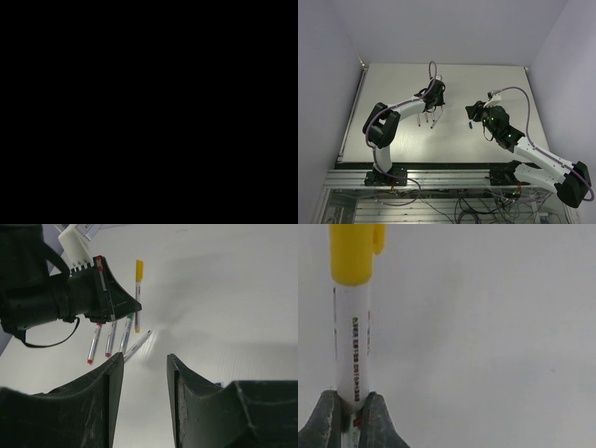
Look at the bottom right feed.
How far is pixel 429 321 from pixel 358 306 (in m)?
0.113

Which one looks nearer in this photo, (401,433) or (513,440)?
(401,433)

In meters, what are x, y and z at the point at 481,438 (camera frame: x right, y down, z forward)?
(0.018, 0.055, 0.243)

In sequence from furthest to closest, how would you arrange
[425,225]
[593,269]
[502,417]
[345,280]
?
1. [593,269]
2. [502,417]
3. [425,225]
4. [345,280]

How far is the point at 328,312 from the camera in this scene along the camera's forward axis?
0.207m

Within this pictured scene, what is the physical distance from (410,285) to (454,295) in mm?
24

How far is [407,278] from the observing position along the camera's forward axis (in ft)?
0.733

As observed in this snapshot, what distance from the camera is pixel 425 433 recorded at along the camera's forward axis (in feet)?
0.753

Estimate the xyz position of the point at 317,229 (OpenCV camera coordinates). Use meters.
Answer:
(-0.061, -0.050, 0.204)

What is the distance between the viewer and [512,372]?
25.0 centimetres

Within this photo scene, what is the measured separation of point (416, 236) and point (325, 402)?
12.1 cm

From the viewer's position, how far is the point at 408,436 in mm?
226

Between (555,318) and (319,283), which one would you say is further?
(555,318)

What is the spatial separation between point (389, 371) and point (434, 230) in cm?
7.5

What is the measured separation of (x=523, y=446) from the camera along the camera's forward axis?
254 mm

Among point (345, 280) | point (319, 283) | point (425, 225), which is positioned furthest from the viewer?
point (425, 225)

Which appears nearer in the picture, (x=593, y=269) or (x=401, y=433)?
(x=401, y=433)

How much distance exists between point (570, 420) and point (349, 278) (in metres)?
0.192

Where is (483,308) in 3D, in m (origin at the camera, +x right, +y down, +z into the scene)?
(0.018, -0.014, 0.241)

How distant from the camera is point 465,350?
0.780 ft

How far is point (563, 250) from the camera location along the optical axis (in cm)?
26.0

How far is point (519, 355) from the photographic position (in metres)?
0.251

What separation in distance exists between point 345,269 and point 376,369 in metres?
0.114
